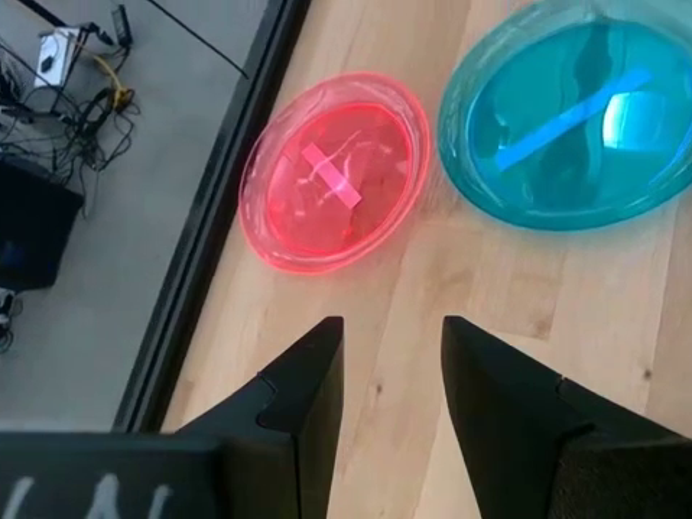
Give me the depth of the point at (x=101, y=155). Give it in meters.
2.38m.
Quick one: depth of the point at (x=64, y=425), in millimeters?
1856mm.
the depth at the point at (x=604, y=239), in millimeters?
243mm.
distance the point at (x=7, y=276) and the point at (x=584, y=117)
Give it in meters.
2.43m.
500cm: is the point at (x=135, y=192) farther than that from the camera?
Nope.
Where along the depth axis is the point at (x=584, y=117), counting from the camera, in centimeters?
27cm.
